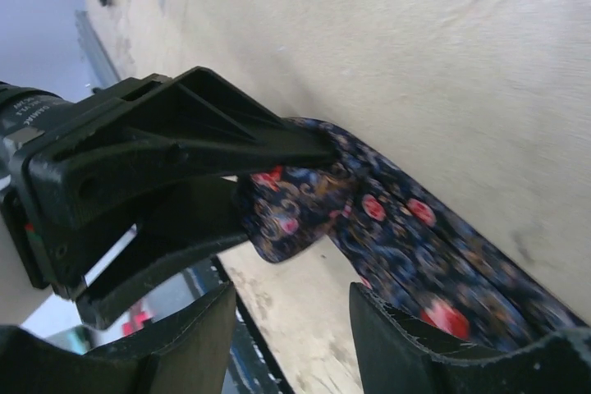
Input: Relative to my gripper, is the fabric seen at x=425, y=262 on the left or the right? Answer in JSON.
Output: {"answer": "right"}
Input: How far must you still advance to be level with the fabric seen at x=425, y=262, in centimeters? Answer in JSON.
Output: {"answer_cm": 0.9}
